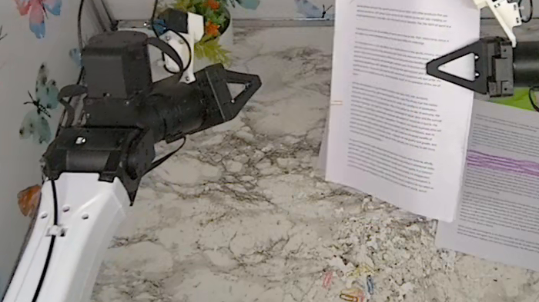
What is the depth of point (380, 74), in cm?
78.2
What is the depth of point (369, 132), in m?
0.801
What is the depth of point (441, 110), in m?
0.732
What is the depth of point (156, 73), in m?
1.157
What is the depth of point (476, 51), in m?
0.699
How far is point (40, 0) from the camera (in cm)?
104.8
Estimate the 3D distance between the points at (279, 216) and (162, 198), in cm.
20.2
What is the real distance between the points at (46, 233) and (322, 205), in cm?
54.3
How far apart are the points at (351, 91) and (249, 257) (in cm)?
32.3
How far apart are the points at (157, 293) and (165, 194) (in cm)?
16.8
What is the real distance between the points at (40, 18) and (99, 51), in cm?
59.3
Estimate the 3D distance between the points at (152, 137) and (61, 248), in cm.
14.9
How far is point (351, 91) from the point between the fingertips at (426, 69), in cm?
12.7
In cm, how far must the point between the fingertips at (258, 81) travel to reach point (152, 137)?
19.3
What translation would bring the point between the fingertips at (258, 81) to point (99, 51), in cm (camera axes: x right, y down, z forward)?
-12.0, -3.0, -19.7
